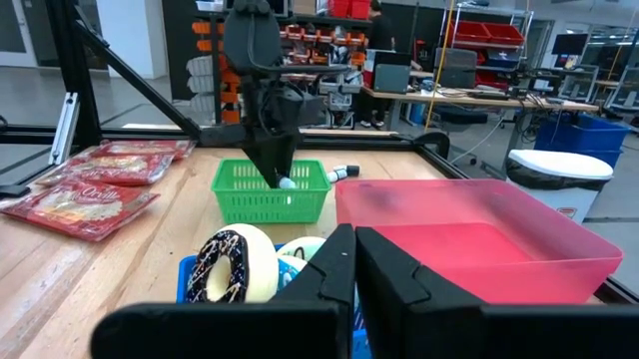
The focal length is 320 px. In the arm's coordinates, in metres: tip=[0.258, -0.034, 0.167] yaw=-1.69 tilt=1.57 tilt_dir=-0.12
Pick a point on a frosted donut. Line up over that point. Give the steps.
Frosted donut: at (234, 275)
Where the gripper would land: below the image
Error right in the image ≈ -0.064 m
Error up in the image ≈ 0.086 m
Image right, in the arm's axes = (cos(yaw), sin(yaw)) = (cos(-1.69), sin(-1.69)) = (-0.119, -0.993)
Image up, in the arm's axes = (-sin(yaw), cos(yaw)) = (0.993, -0.119)
Move = error right × image right + error up × image up = -0.064 × (-0.119, -0.993) + 0.086 × (0.993, -0.119) = (0.093, 0.053) m
Goal = tip + move = (0.258, -0.034) + (0.093, 0.053) = (0.351, 0.019) m
Distance to move = √(0.093² + 0.053²) = 0.107 m
Lined up already (within 0.02 m)? 0.107 ≥ 0.02, so no
